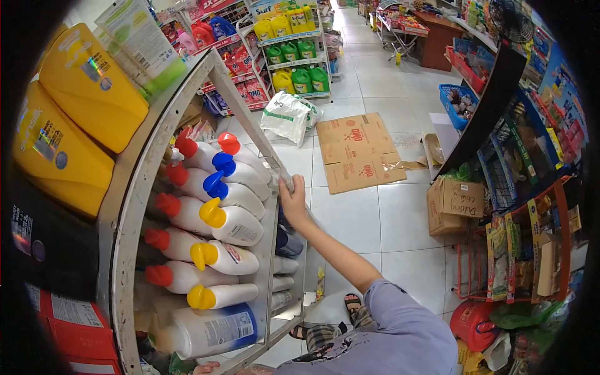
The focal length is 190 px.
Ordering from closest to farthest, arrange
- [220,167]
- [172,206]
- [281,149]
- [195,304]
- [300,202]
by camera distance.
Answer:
[195,304] < [172,206] < [220,167] < [300,202] < [281,149]

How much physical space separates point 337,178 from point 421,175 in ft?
2.22

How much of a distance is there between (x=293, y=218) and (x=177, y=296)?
26.8 cm

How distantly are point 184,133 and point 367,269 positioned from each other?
0.42 metres

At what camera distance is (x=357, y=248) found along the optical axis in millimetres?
1217

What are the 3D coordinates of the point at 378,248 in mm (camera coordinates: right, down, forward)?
(512, 394, 1178)

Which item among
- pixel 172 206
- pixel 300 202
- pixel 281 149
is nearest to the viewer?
pixel 172 206

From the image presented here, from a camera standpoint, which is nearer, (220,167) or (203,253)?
(203,253)

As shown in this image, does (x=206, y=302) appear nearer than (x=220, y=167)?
Yes

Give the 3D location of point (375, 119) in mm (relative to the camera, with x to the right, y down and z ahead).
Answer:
(674, -660, 1604)

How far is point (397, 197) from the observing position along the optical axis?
1263mm

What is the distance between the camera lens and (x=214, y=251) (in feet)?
0.80

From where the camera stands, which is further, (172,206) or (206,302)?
(172,206)

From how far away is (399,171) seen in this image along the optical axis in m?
1.33

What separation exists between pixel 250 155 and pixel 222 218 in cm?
13.4

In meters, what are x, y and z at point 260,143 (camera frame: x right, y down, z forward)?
(-0.082, -0.089, 0.352)

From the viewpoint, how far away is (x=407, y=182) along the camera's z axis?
128.0 cm

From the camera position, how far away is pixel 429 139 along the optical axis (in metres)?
1.25

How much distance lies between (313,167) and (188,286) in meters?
1.37

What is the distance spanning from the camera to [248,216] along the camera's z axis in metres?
0.33

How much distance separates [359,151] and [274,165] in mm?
1184

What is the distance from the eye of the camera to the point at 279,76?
1642mm

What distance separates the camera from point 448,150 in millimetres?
998
